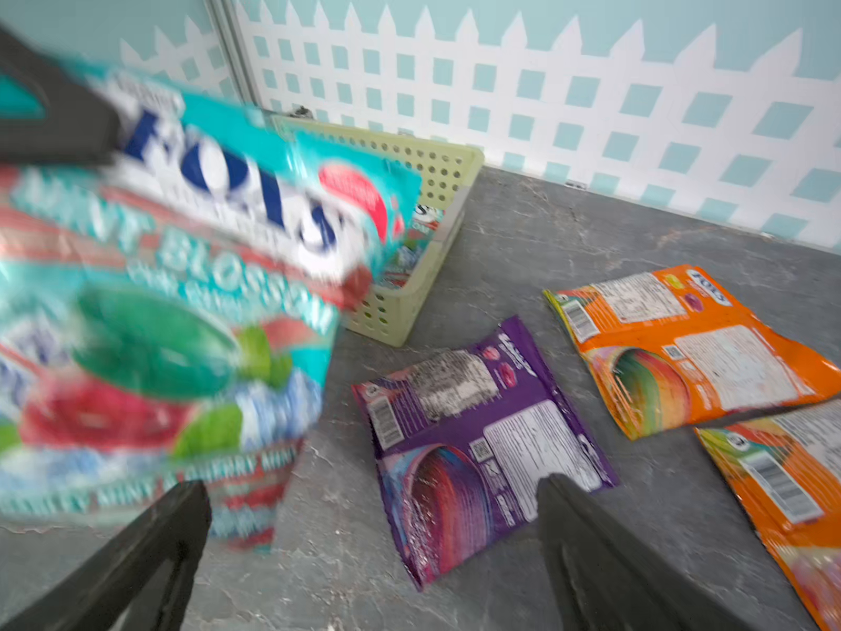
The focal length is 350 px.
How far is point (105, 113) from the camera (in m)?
0.10
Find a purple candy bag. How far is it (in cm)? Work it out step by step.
Location: (478, 428)
Opposite edges: (381, 490), (562, 394)
Size in pixels = √((562 - 381)² + (490 - 394)²) = 205 px
Actual size ≈ 15.6 cm
Depth = focal length × actual size / size in pixels = 350 × 15.6 / 205 = 26.6 cm
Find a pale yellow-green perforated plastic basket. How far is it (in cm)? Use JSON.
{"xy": [447, 163], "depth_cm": 40.0}
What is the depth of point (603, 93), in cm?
41.6
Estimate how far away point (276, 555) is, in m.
0.24
